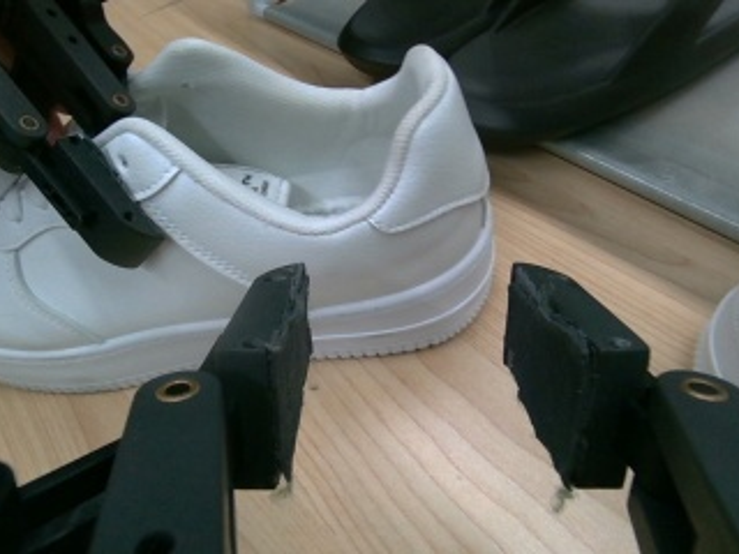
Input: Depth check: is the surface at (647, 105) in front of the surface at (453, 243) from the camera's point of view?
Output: no
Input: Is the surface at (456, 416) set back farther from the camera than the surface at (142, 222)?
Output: yes
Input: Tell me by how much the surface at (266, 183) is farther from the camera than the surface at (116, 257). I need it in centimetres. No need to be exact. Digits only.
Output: 6
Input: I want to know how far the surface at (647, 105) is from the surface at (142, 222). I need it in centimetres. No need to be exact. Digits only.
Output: 27
